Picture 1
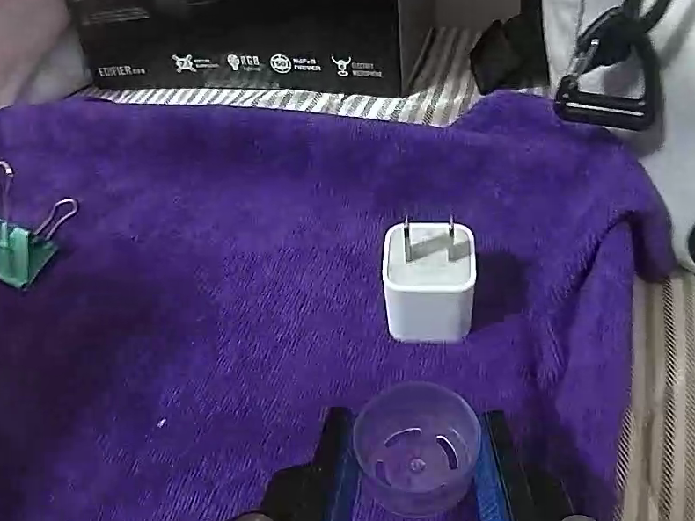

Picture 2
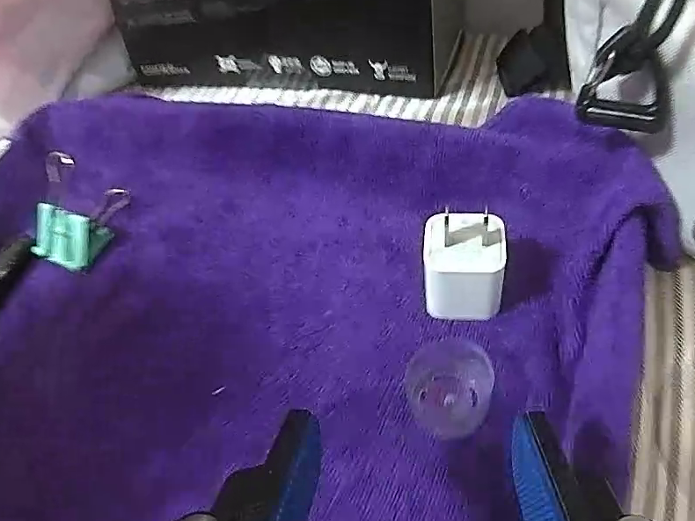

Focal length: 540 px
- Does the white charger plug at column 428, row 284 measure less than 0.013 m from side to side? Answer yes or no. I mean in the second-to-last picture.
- No.
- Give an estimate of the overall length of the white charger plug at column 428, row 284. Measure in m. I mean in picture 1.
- 0.038 m.
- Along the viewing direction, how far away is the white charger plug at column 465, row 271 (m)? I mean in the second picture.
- 0.175 m.
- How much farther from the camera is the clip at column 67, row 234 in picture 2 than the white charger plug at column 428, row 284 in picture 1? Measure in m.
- 0.062 m.
